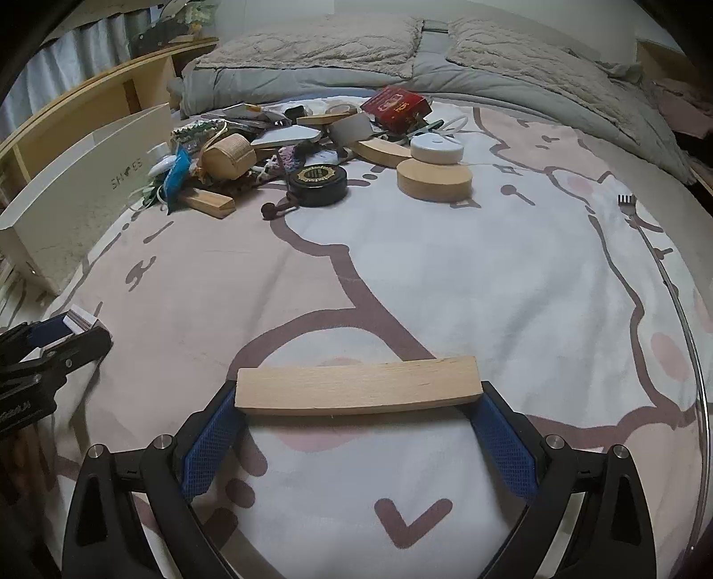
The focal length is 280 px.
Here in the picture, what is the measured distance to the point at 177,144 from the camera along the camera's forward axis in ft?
0.74

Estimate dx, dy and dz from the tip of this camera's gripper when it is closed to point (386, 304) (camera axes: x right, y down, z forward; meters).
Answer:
(0.013, -0.037, 0.011)

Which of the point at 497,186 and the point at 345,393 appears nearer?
the point at 345,393

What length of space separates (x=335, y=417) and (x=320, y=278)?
78 millimetres

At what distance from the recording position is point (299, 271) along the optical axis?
15.7cm

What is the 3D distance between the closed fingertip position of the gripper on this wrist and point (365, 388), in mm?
32

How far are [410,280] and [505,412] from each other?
88 millimetres

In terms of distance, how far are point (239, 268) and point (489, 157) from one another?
0.29 metres

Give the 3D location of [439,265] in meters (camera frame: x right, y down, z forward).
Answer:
(0.047, -0.024, 0.155)

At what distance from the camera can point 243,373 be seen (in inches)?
4.01

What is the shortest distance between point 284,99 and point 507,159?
648mm

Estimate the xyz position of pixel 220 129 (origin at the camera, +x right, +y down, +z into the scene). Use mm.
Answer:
(-142, -182, 213)

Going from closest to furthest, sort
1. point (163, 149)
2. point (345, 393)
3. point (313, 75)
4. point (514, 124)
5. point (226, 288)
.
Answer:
point (345, 393), point (226, 288), point (163, 149), point (514, 124), point (313, 75)

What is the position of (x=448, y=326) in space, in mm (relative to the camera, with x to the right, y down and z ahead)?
(44, 10, 130)

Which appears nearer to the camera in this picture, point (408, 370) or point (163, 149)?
point (408, 370)

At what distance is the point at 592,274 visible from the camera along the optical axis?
5.69 inches

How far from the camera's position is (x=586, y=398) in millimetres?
98

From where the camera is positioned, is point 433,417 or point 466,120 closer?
point 433,417

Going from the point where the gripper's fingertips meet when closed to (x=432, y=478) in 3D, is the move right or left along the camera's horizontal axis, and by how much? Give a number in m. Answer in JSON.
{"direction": "right", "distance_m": 0.028}

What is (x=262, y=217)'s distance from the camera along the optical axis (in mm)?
195

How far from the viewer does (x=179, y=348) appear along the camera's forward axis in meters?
0.13

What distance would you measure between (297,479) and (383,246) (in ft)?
0.45

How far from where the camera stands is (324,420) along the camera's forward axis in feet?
0.35

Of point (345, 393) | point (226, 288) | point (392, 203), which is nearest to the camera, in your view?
point (345, 393)

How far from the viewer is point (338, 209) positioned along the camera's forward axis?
197mm

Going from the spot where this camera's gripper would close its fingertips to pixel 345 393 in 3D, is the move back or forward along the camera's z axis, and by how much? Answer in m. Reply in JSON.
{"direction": "back", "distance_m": 0.032}

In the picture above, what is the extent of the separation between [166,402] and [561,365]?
0.20 meters
